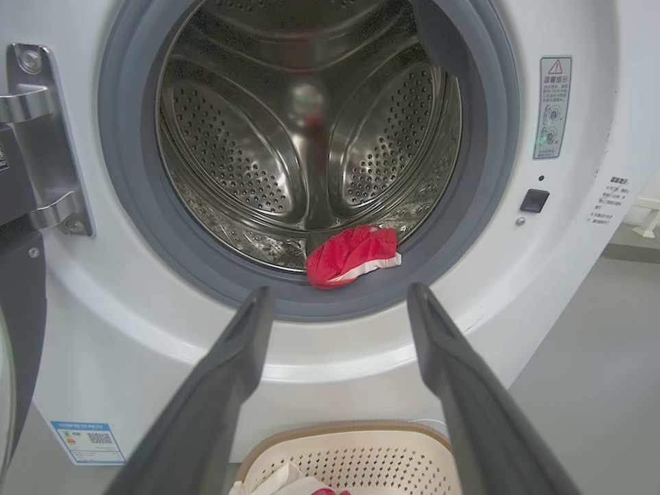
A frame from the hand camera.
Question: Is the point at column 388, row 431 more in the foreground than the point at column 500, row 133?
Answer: no

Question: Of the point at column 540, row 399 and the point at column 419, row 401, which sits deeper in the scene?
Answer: Of the point at column 540, row 399 and the point at column 419, row 401, the more distant from the viewpoint is the point at column 540, row 399.

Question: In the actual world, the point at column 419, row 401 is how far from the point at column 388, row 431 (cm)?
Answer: The real-world distance between the point at column 419, row 401 and the point at column 388, row 431 is approximately 5.7 cm.

